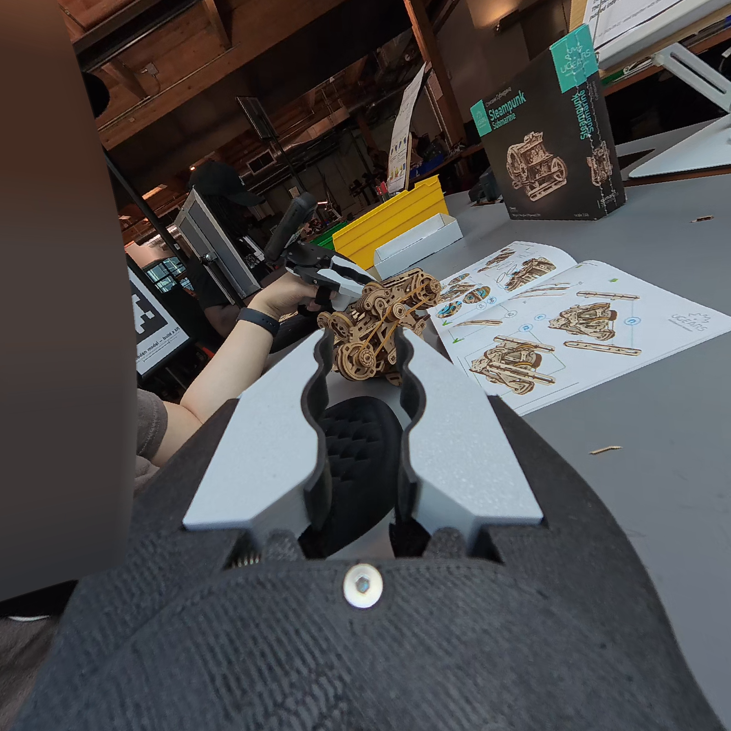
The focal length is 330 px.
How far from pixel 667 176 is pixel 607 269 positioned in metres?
0.230

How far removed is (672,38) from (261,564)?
0.501 metres

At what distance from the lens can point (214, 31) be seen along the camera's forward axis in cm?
395.8

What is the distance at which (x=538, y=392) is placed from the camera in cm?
20.0

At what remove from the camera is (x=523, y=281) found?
31.4 cm

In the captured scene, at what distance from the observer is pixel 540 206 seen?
431 millimetres

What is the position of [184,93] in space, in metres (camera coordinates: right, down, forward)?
(-2.336, -3.517, 4.166)

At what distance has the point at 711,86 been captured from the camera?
1.133 feet

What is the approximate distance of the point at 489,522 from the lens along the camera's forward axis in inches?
2.50

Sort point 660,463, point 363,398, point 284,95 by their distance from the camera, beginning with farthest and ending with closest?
point 284,95, point 363,398, point 660,463

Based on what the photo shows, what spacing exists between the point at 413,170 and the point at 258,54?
2.441 metres

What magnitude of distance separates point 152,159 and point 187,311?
15.319 ft

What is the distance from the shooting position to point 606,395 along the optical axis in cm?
17.5

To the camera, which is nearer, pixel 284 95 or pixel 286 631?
pixel 286 631

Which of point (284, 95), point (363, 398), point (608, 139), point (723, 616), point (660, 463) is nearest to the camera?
point (723, 616)

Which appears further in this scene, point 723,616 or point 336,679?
point 723,616

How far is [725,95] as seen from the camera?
13.79 inches

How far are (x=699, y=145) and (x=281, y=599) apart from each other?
1.904ft

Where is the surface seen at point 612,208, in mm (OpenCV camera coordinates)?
(267, -170, 347)

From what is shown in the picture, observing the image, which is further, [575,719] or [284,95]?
[284,95]

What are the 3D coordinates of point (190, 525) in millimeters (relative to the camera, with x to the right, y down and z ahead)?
(-33, 30, 64)

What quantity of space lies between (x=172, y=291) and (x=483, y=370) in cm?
163.7

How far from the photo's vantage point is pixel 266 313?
52.4 centimetres
